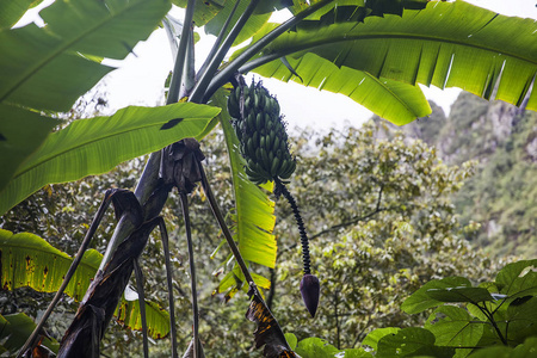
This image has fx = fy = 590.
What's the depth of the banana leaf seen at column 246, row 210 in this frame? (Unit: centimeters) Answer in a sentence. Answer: Measured from the camera, the banana leaf seen at column 246, row 210 is 451 cm away.
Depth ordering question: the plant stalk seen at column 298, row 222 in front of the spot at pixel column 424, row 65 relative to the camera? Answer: yes
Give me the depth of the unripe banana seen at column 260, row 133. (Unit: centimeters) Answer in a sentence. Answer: The unripe banana seen at column 260, row 133 sits 341 cm from the camera.
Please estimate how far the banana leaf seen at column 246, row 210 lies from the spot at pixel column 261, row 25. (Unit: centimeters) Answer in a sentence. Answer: Between the banana leaf seen at column 246, row 210 and the spot at pixel column 261, row 25, the distance is 143 cm.
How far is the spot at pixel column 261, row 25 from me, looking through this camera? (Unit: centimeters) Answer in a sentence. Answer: Measured from the camera, the spot at pixel column 261, row 25 is 455 cm away.
